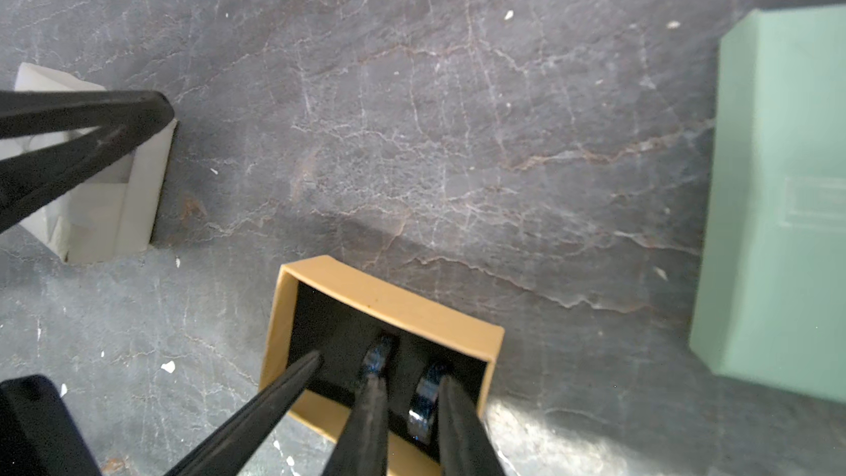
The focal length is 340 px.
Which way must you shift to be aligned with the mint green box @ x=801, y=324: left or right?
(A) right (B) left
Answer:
(A)
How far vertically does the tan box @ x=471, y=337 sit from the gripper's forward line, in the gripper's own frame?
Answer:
up 0.8 centimetres
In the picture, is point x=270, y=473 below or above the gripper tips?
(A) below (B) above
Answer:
(A)
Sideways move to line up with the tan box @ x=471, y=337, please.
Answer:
right 1.7 centimetres
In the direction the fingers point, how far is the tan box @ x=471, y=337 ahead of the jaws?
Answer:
1.2 centimetres
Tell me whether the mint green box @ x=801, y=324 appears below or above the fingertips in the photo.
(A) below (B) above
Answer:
(B)
